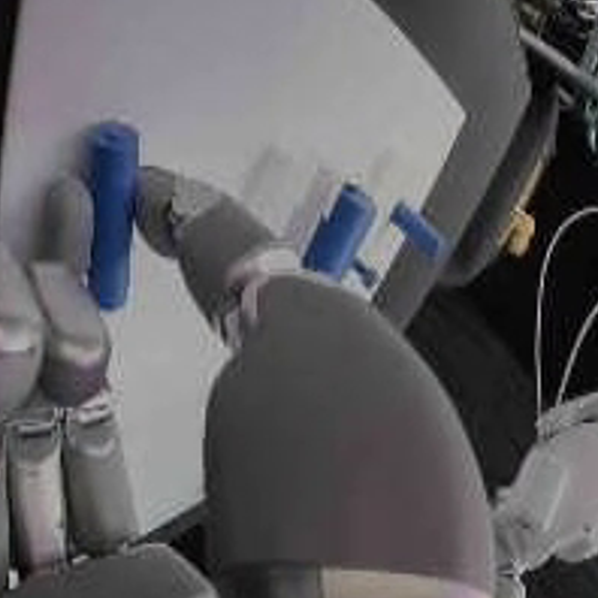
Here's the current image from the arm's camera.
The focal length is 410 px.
depth to pixel [339, 200] (mm): 202
depth at the short blue peg near [113, 212] (mm): 113
the short blue peg near [113, 212]–pixel [110, 140] distance (mm): 19
